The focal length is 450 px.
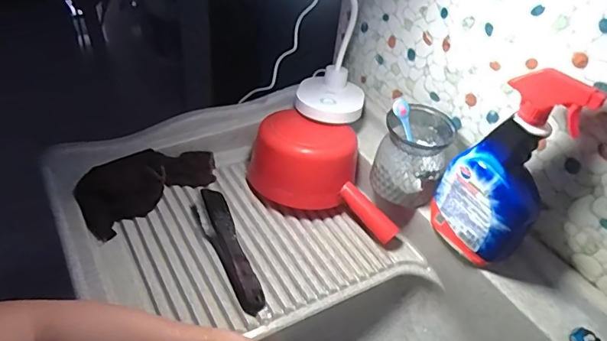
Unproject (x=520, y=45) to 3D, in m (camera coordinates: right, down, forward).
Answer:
(0.272, -0.157, 0.561)

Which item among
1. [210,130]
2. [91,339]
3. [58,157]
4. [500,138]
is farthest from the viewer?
[210,130]

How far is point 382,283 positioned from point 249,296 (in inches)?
8.43

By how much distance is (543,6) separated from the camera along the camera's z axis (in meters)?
0.52

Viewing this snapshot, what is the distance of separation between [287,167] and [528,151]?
0.33 m

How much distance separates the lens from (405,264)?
0.70 m

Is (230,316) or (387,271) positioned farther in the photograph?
(387,271)

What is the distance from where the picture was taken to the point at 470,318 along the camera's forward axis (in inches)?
26.03

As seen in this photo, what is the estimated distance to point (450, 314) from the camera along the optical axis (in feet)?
2.27

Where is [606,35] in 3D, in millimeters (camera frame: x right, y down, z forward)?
(323, -144, 477)

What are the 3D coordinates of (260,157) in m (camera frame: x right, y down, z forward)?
(-0.066, -0.020, 0.680)

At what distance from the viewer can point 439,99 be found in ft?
2.32

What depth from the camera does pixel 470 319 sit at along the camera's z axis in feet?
2.17

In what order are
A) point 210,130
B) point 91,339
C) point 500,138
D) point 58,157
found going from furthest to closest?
point 210,130, point 58,157, point 500,138, point 91,339

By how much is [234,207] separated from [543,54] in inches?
18.67

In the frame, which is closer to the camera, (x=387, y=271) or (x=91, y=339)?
(x=91, y=339)

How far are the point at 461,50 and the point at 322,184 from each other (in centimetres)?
28.3

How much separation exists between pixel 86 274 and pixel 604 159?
0.64m

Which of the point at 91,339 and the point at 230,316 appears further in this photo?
the point at 230,316

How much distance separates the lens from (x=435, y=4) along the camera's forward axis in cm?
65.0

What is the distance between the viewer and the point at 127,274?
59.3 cm

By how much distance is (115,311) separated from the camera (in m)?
0.43

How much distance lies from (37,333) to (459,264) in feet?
1.73
